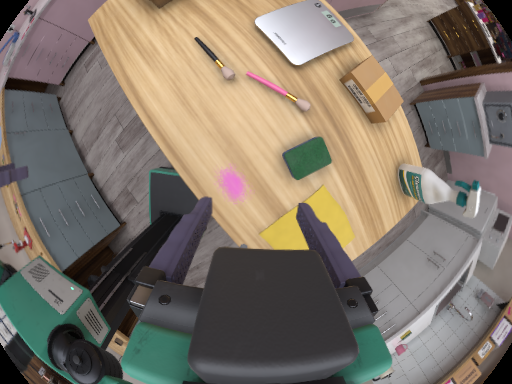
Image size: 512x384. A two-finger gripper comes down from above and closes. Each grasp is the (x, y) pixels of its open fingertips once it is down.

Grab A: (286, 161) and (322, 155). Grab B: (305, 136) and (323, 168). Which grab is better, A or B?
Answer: B

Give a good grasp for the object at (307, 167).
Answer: [[297, 139], [313, 174]]

